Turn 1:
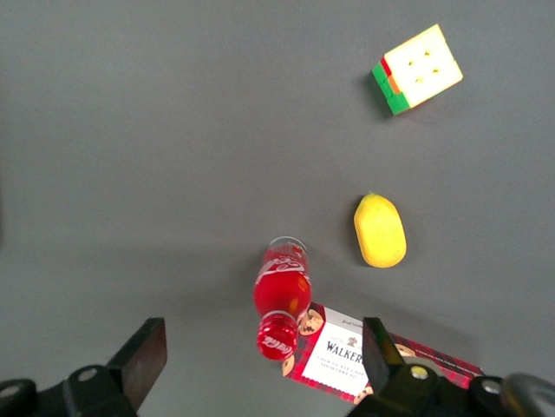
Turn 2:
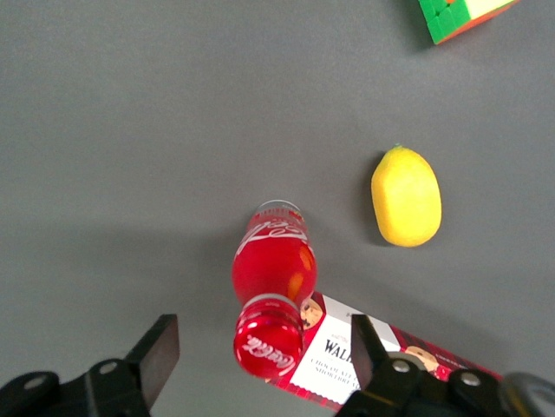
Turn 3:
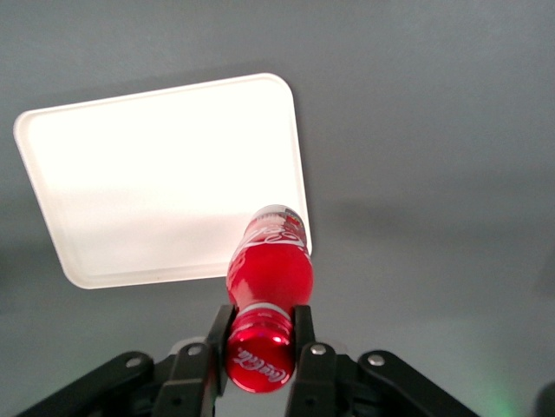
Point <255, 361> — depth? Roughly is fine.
about 13 centimetres
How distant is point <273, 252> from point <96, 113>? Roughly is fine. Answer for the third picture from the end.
about 26 centimetres
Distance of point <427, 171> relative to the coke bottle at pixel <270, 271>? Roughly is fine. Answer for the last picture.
about 34 centimetres
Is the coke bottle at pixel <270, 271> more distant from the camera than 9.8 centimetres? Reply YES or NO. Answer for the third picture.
YES
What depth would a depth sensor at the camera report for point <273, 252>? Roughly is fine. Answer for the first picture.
about 35 centimetres
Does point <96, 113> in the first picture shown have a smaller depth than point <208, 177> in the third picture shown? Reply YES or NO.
YES
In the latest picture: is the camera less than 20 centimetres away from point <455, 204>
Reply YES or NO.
NO
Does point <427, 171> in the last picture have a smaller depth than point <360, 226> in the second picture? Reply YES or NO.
NO
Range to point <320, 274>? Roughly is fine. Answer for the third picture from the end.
about 41 centimetres
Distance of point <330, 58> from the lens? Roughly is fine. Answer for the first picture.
about 37 centimetres
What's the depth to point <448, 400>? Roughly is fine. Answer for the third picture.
about 8 centimetres
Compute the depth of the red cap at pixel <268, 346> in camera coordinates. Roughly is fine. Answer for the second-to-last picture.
about 13 centimetres
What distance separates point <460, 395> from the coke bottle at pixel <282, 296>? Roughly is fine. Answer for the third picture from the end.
about 19 centimetres
